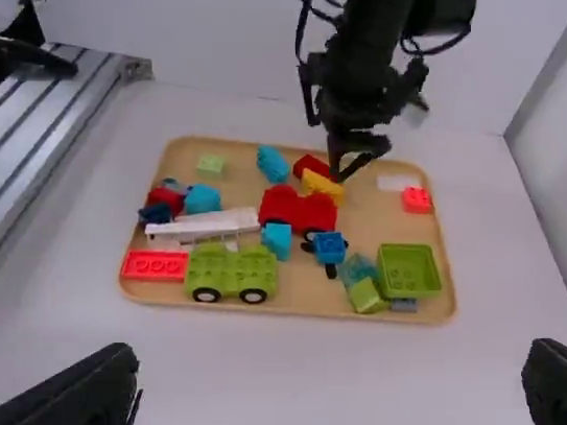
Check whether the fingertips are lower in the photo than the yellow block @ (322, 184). Yes.
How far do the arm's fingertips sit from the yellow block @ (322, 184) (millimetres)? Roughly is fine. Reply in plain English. It's 450 millimetres.
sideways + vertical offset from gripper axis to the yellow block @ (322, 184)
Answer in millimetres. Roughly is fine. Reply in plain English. The gripper should go 13 millimetres left and 128 millimetres down.
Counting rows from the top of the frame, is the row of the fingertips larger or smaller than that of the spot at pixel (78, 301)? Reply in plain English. The row number is larger for the fingertips.
